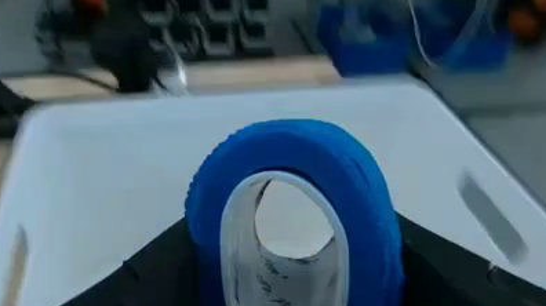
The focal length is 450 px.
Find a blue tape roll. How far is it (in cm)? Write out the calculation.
Location: (306, 148)
Endpoints: (201, 269), (400, 240)
Size in the image = √((400 - 201)² + (269 - 240)²) = 201 px
Actual size ≈ 3.7 cm
Depth = focal length · actual size / size in the image = 450 · 3.7 / 201 = 8.3 cm
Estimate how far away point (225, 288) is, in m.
0.085
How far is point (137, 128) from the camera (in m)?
0.444
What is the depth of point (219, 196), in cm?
8.6
